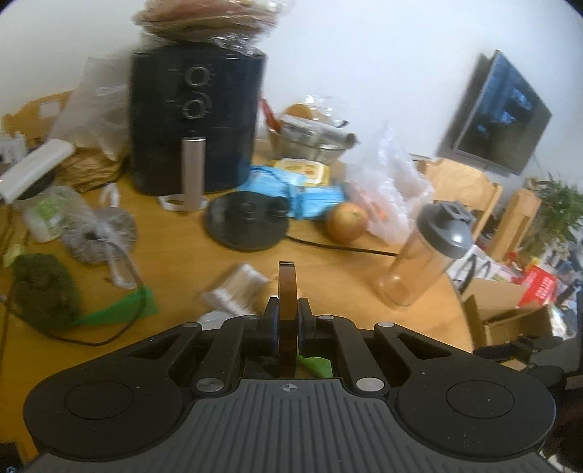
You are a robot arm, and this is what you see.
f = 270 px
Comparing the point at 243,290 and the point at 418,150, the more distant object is the point at 418,150.
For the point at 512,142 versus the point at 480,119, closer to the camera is the point at 480,119.
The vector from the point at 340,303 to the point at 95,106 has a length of 0.656 m.
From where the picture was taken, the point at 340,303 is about 0.416 m away.
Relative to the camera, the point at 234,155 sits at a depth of 0.482 m.
